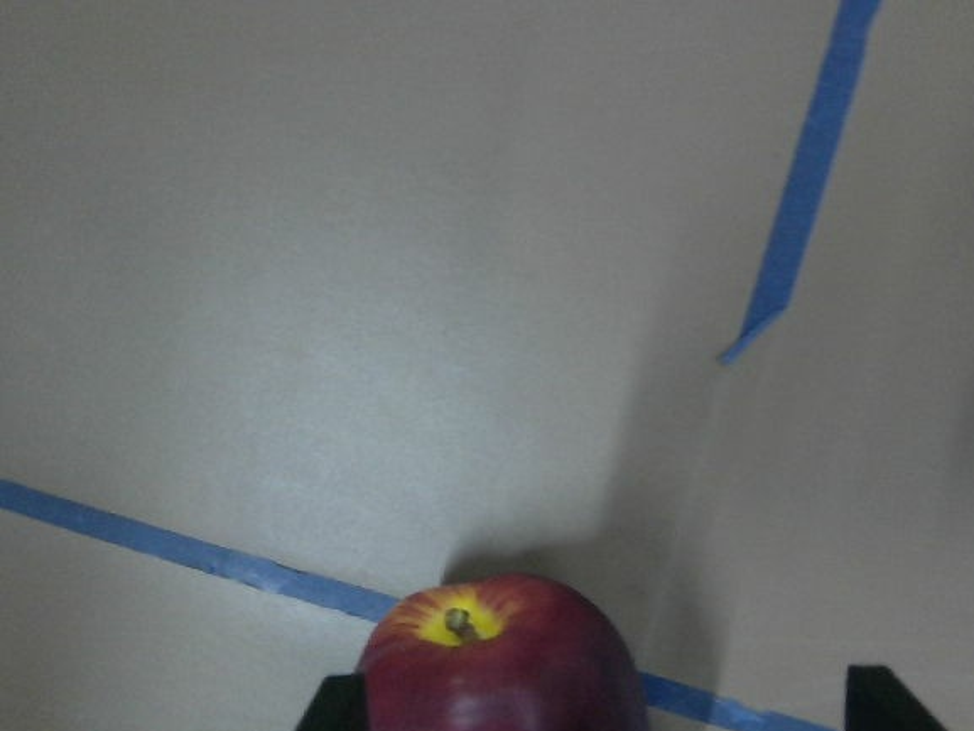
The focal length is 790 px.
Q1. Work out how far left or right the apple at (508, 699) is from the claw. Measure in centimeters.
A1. 1.9 centimeters left, roughly.

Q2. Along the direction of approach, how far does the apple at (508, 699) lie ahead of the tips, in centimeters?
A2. Something like 1.2 centimeters.

